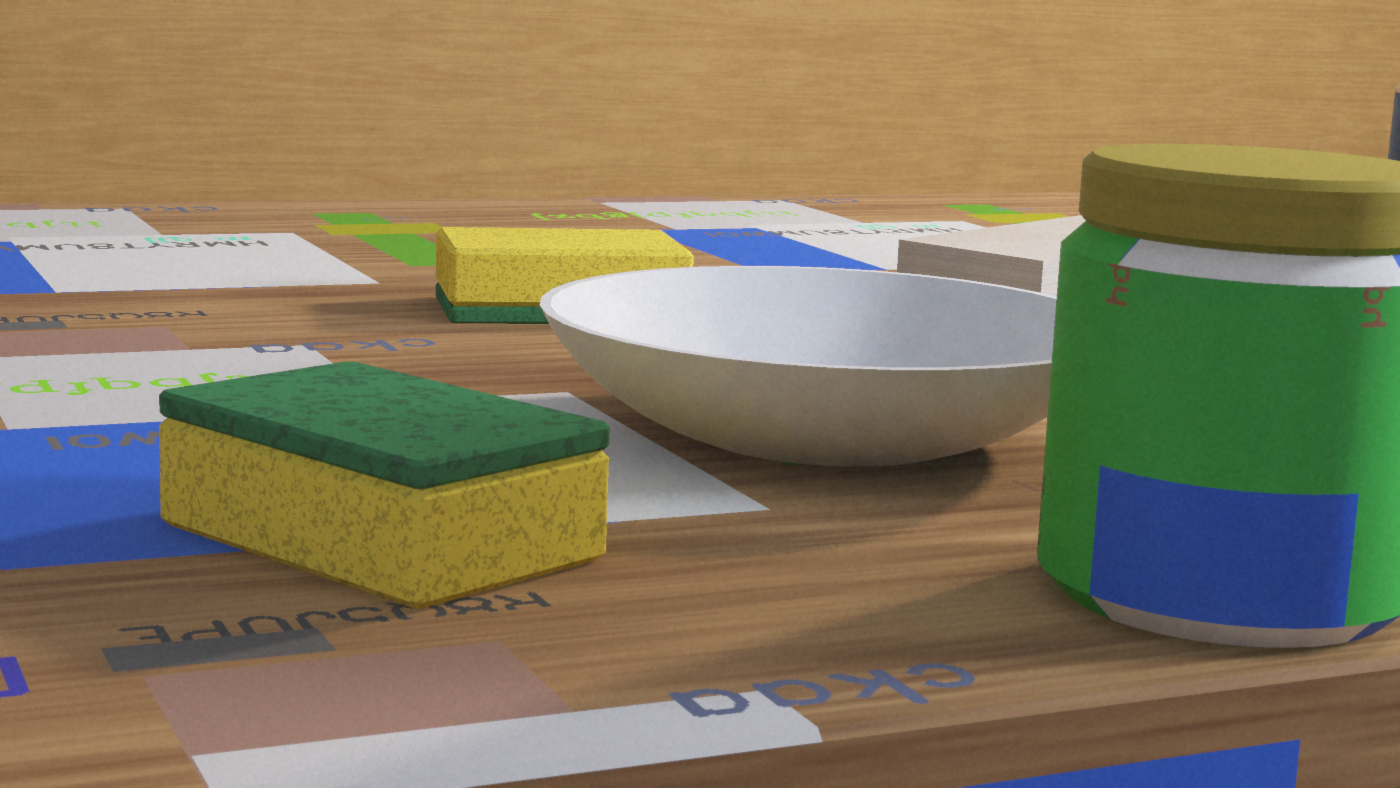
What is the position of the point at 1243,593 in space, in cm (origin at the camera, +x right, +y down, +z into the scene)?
(10.9, 4.0, 43.3)

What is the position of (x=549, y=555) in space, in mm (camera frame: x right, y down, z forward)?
(-32, 35, 466)

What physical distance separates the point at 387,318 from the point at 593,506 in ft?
1.008

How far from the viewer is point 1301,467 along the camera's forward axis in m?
0.427

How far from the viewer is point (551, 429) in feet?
1.530

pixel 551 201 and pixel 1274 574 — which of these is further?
pixel 551 201

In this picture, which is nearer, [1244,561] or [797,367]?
[1244,561]

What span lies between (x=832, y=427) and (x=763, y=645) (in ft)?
0.404

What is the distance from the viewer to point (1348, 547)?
43.3 cm

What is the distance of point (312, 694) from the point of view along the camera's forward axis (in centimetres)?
39.1

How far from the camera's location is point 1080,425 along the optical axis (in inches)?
17.72

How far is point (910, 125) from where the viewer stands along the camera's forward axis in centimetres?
346.5

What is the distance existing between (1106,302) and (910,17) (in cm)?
305.1

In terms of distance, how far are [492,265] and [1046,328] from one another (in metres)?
0.212

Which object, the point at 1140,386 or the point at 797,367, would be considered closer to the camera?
the point at 1140,386

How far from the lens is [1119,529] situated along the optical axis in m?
0.443

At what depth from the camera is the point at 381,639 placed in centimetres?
42.3
